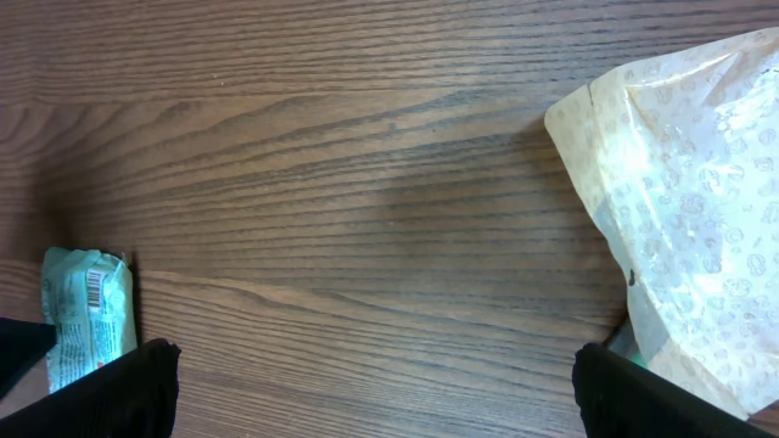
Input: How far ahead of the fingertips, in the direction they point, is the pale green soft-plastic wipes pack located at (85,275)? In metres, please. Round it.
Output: Something like 0.16 metres.
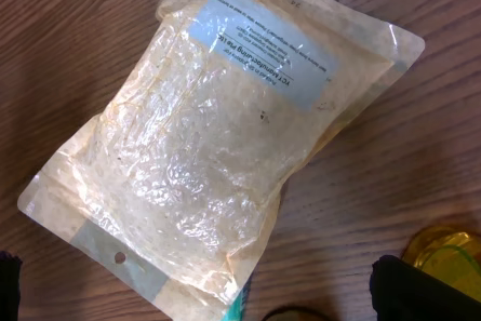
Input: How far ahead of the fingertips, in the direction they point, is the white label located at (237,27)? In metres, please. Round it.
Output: Something like 0.12 metres.
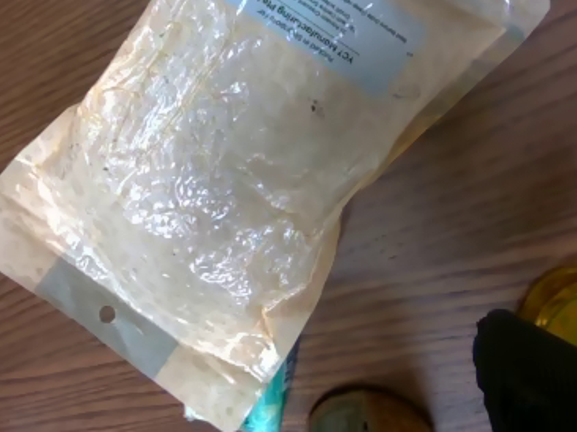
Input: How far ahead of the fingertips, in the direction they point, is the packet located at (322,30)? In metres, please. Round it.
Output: Something like 0.12 metres.
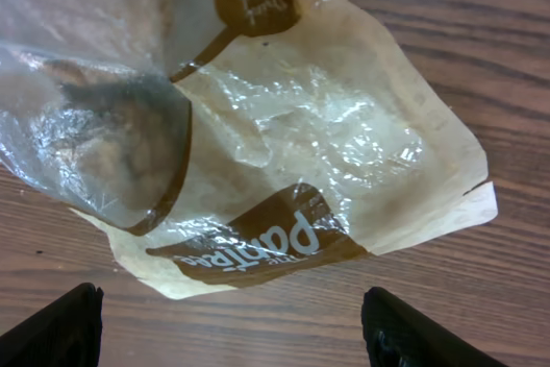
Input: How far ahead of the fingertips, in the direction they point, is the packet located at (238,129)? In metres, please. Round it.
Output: Something like 0.02 metres.
